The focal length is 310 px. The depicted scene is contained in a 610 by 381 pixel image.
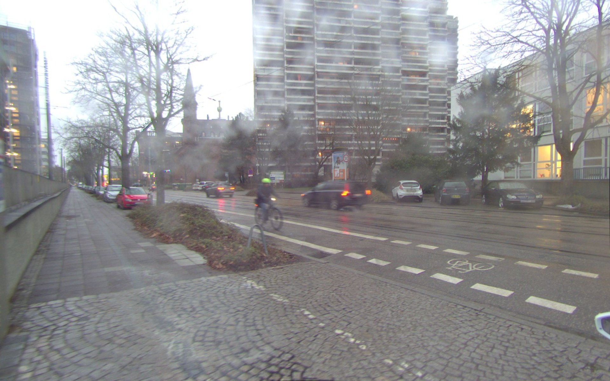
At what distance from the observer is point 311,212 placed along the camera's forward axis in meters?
14.7

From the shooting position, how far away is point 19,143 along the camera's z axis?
56.7m

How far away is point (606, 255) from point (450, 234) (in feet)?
9.96

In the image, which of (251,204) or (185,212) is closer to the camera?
(185,212)

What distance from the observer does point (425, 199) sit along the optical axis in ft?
71.1

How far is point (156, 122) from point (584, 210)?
1881 centimetres

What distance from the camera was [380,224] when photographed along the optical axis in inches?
418

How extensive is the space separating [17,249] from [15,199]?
4.81 feet

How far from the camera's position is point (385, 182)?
29.8m

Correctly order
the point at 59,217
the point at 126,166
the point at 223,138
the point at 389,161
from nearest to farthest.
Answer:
the point at 59,217, the point at 126,166, the point at 389,161, the point at 223,138

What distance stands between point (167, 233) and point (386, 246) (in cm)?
597

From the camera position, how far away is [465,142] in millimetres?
21756

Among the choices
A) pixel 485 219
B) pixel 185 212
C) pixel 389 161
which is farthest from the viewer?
pixel 389 161

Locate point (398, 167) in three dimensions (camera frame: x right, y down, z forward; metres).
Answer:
(8.49, -2.30, 29.28)

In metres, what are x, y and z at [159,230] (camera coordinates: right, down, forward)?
(-4.32, 1.07, 9.16)

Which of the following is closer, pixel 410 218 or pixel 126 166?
pixel 410 218

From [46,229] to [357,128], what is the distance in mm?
19527

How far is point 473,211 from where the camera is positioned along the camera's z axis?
46.5 feet

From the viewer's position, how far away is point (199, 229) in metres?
8.61

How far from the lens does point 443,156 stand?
2946cm

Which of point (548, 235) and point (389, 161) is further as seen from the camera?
point (389, 161)

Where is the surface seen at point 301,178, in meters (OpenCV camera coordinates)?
(-0.97, -2.44, 54.32)

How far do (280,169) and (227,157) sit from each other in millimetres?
11363
